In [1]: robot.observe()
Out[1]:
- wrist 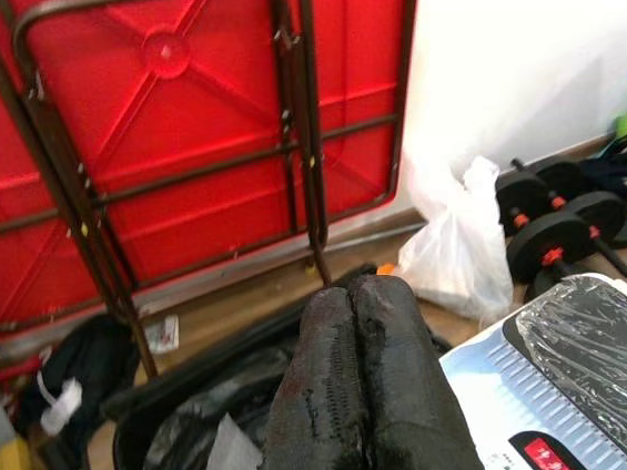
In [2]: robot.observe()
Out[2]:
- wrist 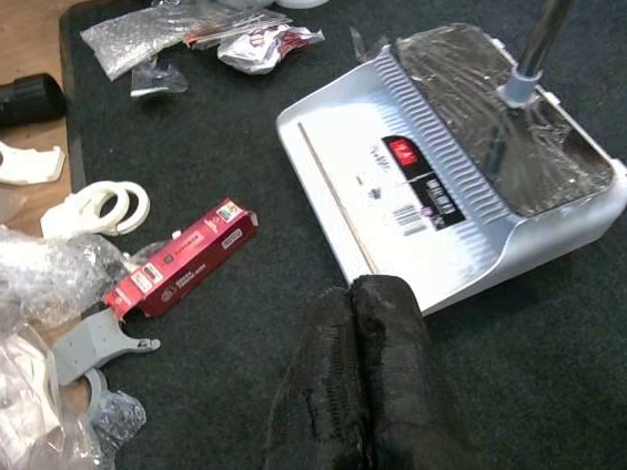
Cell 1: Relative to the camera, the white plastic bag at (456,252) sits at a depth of 39 inches.
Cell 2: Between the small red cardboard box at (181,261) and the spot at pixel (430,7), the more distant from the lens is the spot at pixel (430,7).
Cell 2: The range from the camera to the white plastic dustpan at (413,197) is 15 inches.
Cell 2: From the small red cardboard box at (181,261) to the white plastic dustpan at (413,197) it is 8 inches.
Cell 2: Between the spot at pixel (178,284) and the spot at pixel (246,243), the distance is 3 inches.
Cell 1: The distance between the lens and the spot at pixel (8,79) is 21 inches.
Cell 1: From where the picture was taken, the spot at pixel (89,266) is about 29 inches away.
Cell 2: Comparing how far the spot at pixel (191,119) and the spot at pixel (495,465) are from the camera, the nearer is the spot at pixel (495,465).
